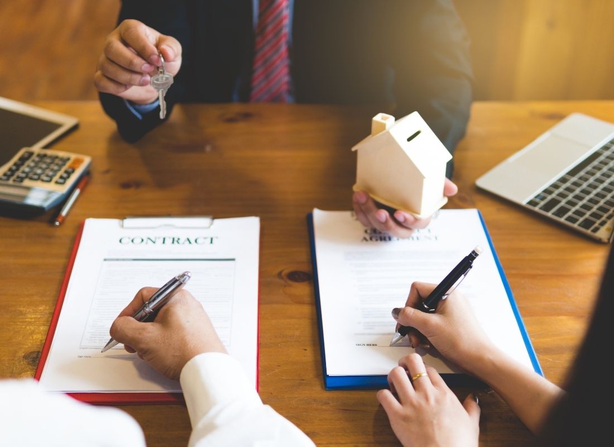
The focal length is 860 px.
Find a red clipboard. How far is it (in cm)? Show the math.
Location: (118, 396)
Edges: (50, 324), (257, 391)
Size in pixels = √((257 − 50)² + (391 − 324)²) = 218 px
Physical size ≈ 21.4 cm
Distance = focal length × physical size / size in pixels = 860 × 21.4 / 218 = 84.4 cm
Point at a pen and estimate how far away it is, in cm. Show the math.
Location: (442, 290)
Edges: (391, 345), (480, 248)
Size in pixels = √((480 − 391)² + (345 − 248)²) = 132 px
Physical size ≈ 13.7 cm
Distance = focal length × physical size / size in pixels = 860 × 13.7 / 132 = 89.3 cm
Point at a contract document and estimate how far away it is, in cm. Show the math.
Location: (387, 284)
Edges: (315, 293), (511, 291)
Size in pixels = √((511 − 315)² + (293 − 291)²) = 196 px
Physical size ≈ 21.9 cm
Distance = focal length × physical size / size in pixels = 860 × 21.9 / 196 = 96.1 cm
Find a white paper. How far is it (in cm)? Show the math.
Location: (152, 267)
Edges: (50, 348), (258, 245)
Size in pixels = √((258 − 50)² + (348 − 245)²) = 232 px
Physical size ≈ 25.8 cm
Distance = focal length × physical size / size in pixels = 860 × 25.8 / 232 = 95.6 cm
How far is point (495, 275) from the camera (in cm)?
98.0
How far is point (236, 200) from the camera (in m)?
1.100
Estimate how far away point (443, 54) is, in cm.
127.4
